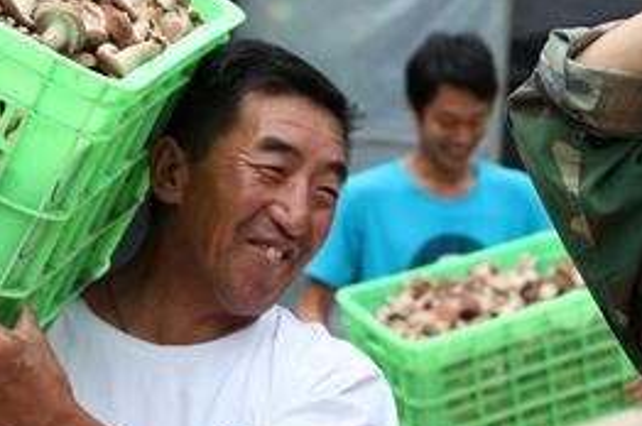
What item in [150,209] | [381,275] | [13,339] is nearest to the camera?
[13,339]

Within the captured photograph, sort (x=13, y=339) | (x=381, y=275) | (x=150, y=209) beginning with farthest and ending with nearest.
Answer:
(x=381, y=275), (x=150, y=209), (x=13, y=339)

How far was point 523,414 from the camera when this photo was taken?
5344mm

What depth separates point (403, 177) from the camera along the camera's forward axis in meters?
5.91

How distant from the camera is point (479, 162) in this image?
20.2ft

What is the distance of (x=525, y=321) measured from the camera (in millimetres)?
5291

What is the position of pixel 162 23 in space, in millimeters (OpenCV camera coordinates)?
(-207, -250, 2840)

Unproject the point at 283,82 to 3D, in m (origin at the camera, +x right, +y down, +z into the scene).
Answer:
(-0.05, -0.18, 2.95)

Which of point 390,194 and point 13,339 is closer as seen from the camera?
point 13,339

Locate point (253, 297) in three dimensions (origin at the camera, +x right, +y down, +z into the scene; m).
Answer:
(-0.09, 0.11, 2.86)

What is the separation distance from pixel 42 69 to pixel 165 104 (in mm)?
430

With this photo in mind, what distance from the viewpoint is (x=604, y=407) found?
214 inches

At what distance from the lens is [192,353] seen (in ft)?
9.58

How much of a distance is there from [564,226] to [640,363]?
22cm

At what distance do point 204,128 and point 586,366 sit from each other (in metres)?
2.67

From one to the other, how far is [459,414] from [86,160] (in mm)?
2847

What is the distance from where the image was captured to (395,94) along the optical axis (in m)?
9.74

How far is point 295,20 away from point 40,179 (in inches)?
293

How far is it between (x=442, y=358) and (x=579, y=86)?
233 centimetres

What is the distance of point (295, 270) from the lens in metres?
2.90

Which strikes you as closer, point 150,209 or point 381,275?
point 150,209

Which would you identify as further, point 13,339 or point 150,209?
point 150,209

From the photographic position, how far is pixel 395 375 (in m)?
5.34
